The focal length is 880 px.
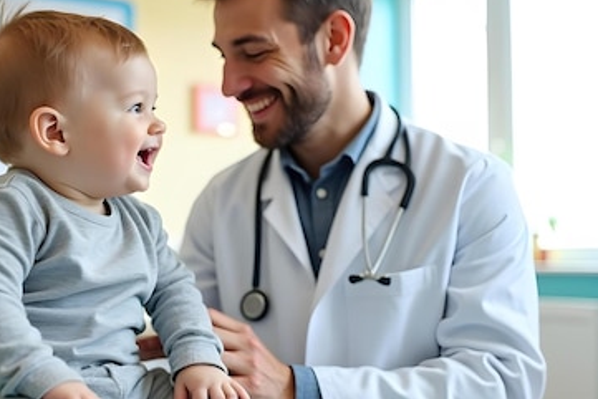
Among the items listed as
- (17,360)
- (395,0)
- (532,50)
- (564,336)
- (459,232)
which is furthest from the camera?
(395,0)

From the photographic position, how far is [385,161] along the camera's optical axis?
148cm

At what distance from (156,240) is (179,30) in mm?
2859

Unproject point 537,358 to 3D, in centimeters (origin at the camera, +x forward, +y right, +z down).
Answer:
(134, 36, 24)

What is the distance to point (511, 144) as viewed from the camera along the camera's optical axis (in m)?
3.58

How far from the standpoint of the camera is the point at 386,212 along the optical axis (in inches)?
56.8

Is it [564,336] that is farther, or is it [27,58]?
[564,336]

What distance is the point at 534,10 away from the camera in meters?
3.56

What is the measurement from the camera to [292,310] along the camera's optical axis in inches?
57.4

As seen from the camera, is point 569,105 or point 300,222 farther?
point 569,105

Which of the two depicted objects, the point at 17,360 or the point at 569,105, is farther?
the point at 569,105

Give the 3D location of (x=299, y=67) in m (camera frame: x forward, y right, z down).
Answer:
(1.59, 0.00, -0.24)

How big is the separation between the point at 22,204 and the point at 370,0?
38.1 inches

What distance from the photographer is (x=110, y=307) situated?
38.7 inches

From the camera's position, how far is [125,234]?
1.06 m

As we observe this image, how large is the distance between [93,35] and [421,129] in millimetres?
756

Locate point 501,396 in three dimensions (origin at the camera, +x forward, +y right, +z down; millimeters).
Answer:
(1267, 287, 281)

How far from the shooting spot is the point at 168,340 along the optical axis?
1.03 m

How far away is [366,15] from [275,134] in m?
0.32

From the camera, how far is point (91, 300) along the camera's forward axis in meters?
0.97

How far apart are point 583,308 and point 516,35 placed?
125cm

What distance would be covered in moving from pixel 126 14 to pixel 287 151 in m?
2.25

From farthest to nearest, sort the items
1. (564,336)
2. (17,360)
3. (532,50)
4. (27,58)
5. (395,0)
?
(395,0), (532,50), (564,336), (27,58), (17,360)
